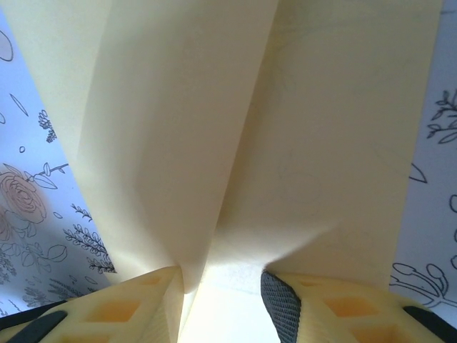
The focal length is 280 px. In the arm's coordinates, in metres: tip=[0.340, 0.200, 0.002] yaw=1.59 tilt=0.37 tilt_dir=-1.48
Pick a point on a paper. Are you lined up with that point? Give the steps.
Paper: at (54, 259)
Spot straight below the gripper: (234, 276)
Offset right in the picture: about -0.094 m
Offset up in the picture: about -0.024 m (as if seen from straight overhead; perspective puts the point's pixel above the landing spot)
Picture right, in the arm's axes = (cos(yaw), sin(yaw)) = (cos(1.59), sin(1.59)) = (-0.019, 1.000)
Picture up, in the arm's axes = (-sin(yaw), cos(yaw)) = (-1.000, -0.019)
Move = offset right * picture right + offset up * picture up = -0.094 * (-0.019, 1.000) + (-0.024) * (-1.000, -0.019) = (0.026, -0.094) m
Target = tip + move = (0.340, 0.200) + (0.026, -0.094) = (0.366, 0.106) m
Length of the move = sqrt(0.026^2 + (-0.094)^2) = 0.098 m
Lined up (within 0.02 m)? 0.098 >= 0.02, so no
